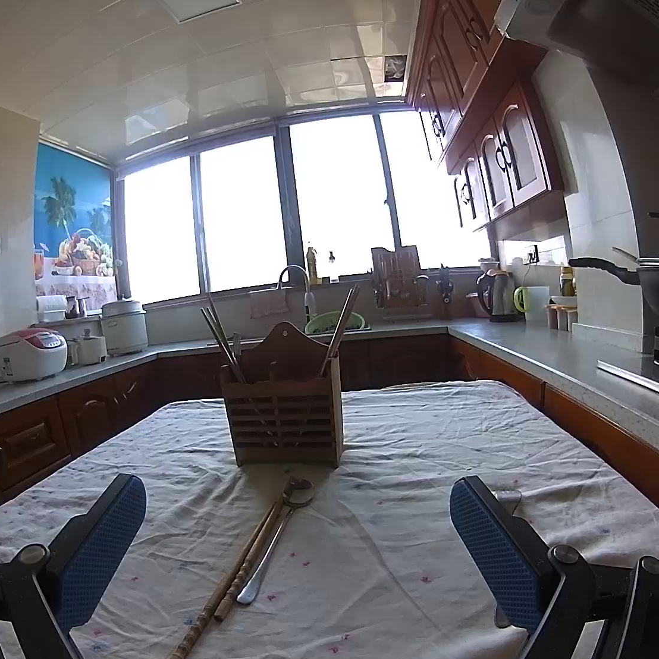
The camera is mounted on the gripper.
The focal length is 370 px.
[INFO] less depth (the metal spoon vs the wooden slatted utensil holder): the metal spoon
[INFO] the wooden slatted utensil holder real width: 15.5 cm
